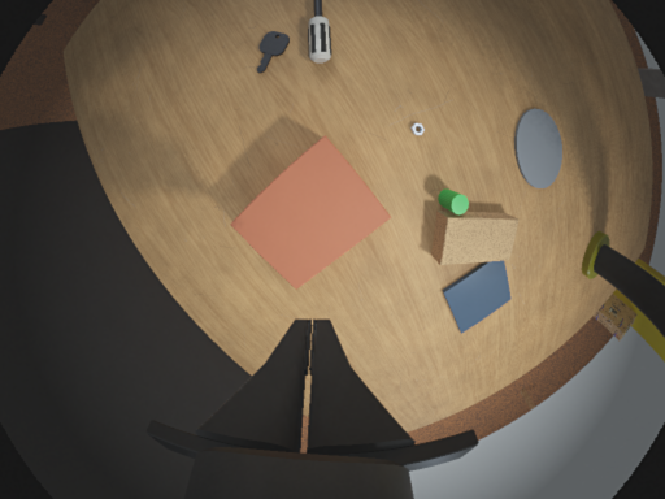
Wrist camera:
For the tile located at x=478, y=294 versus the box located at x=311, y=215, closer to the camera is the box.
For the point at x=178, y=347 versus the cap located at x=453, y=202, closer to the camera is the cap located at x=453, y=202.
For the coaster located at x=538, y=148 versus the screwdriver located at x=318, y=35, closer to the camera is the screwdriver.
